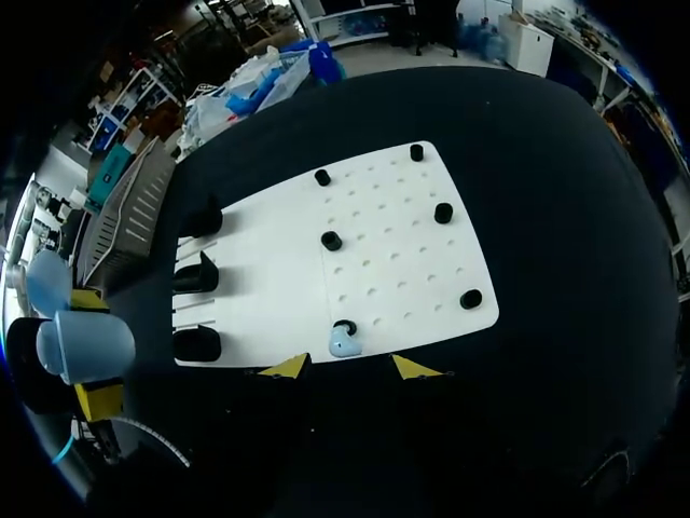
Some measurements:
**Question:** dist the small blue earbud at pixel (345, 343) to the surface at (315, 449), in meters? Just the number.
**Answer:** 0.103

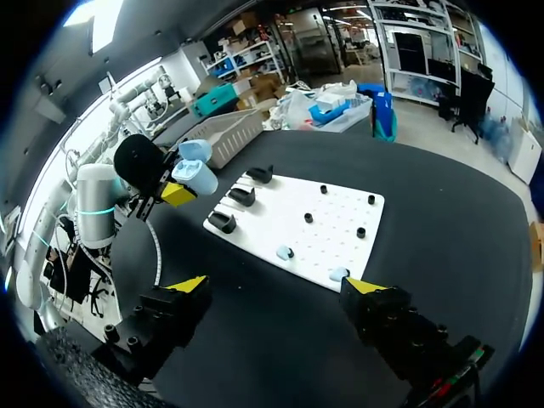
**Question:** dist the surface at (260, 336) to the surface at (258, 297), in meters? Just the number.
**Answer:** 0.054

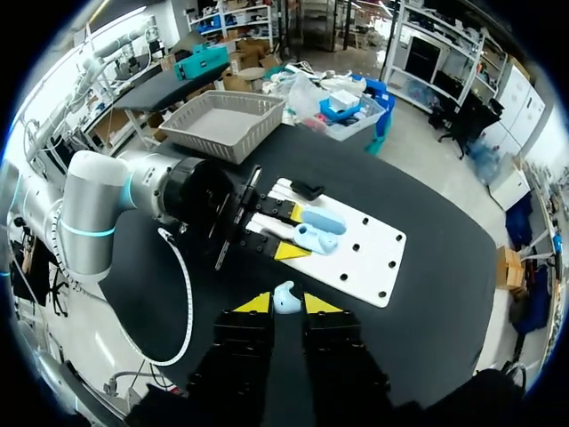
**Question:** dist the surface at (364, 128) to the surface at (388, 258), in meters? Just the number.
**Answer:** 0.630

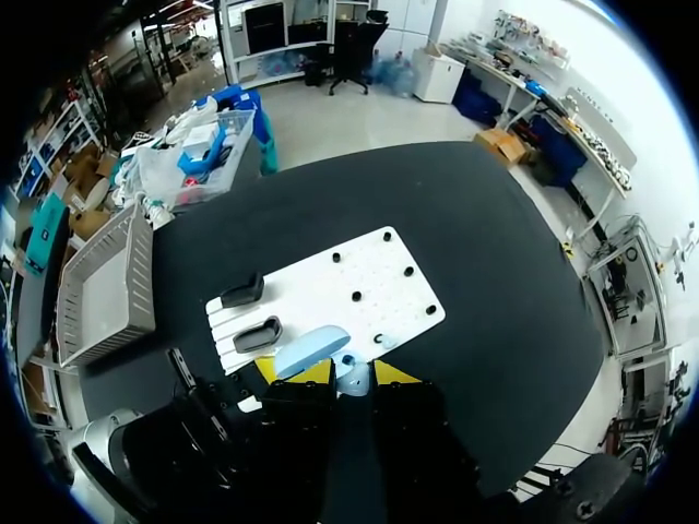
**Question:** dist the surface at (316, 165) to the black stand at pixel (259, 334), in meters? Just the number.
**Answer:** 0.321

